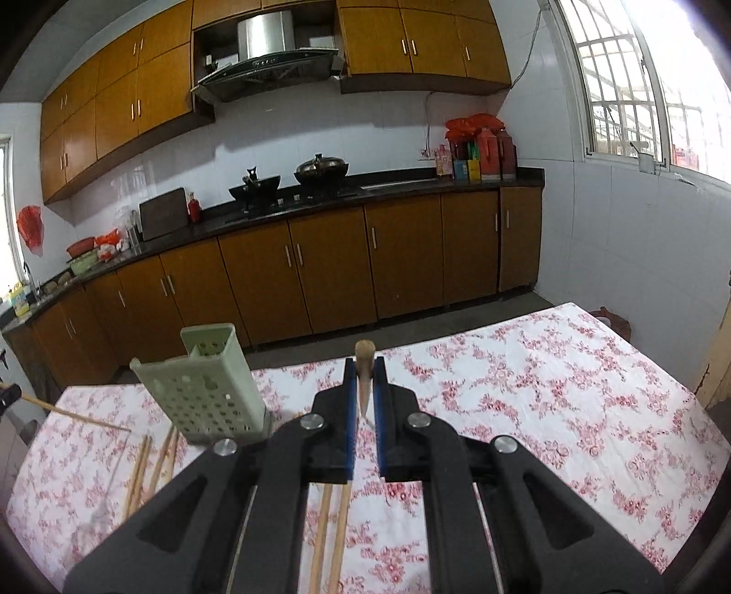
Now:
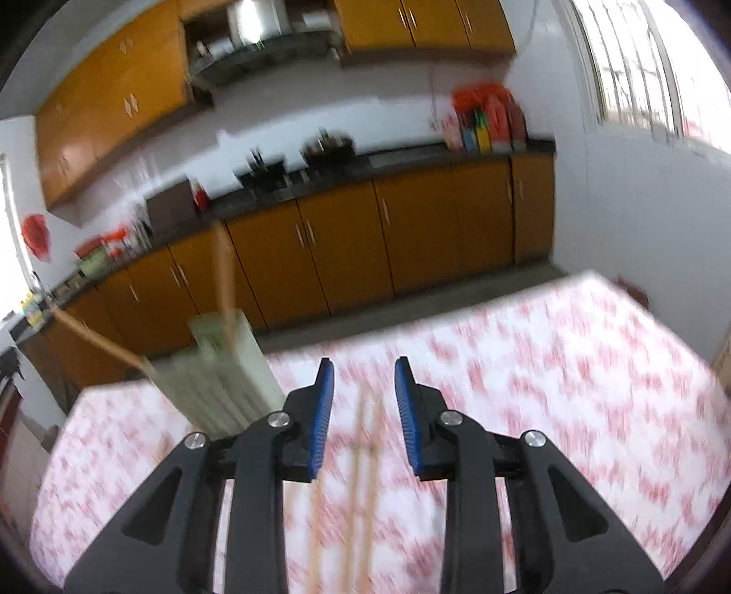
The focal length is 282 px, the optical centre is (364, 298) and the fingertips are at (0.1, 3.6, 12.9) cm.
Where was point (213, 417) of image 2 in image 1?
[197, 422]
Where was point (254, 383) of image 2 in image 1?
[240, 394]
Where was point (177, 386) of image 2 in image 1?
[164, 390]
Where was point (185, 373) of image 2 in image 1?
[172, 378]
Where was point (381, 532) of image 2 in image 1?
[352, 536]
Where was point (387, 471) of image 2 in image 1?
[360, 478]
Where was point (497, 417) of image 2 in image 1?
[469, 433]
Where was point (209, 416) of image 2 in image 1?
[193, 422]
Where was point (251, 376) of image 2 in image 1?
[238, 387]
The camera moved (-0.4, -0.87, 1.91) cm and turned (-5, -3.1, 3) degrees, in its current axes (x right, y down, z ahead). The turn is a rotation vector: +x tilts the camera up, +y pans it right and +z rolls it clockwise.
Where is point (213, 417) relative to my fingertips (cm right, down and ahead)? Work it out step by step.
Same point in image 1: (197, 422)
Lens distortion: too large to triangulate
Depth by eye ≈ 26.5 cm
Right of the camera ≈ -17.2 cm
Down from the camera ≈ 13.5 cm
Offset = (right, down, depth) - fingertips = (-17.2, 13.5, 26.5) - (0.1, 3.6, 12.9) = (-17.3, 9.9, 13.6) cm
Between the fingers? no
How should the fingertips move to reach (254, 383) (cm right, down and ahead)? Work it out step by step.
Same point in image 1: (240, 394)
Lens distortion: too large to triangulate
Depth by eye ≈ 24.5 cm
Right of the camera ≈ -10.5 cm
Down from the camera ≈ 8.1 cm
Offset = (right, down, depth) - fingertips = (-10.5, 8.1, 24.5) - (0.1, 3.6, 12.9) = (-10.6, 4.5, 11.6) cm
Between the fingers? no
